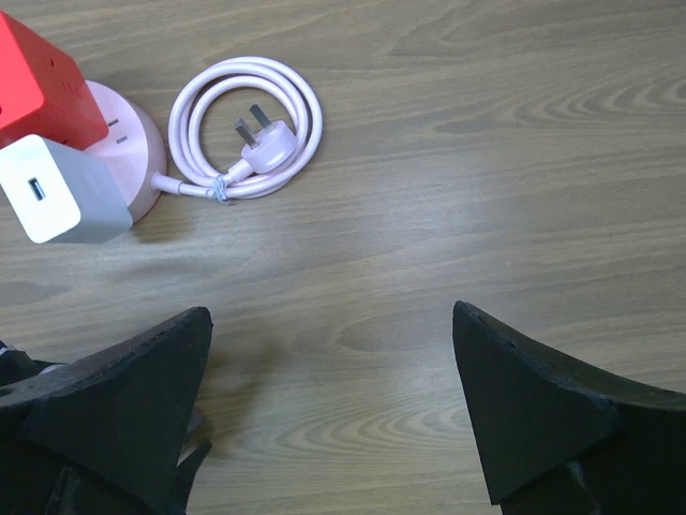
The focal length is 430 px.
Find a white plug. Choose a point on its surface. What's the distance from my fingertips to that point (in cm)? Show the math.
Where the fingertips would meet: at (330, 315), depth ≈ 14.9 cm
White plug: at (62, 192), depth ≈ 22.2 cm
Ahead = object depth - fingertip depth = 22.2 - 14.9 = 7.3 cm
Right of the fingertips ≈ -14.4 cm
Down from the fingertips ≈ -5.5 cm
Straight-line distance = √(ahead² + right² + down²) = √(7.3² + (-14.4)² + (-5.5)²) = 17.1 cm
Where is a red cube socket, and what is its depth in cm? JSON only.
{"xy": [46, 99], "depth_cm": 21.9}
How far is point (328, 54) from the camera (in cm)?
30.3
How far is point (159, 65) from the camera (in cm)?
30.4
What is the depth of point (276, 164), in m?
0.276
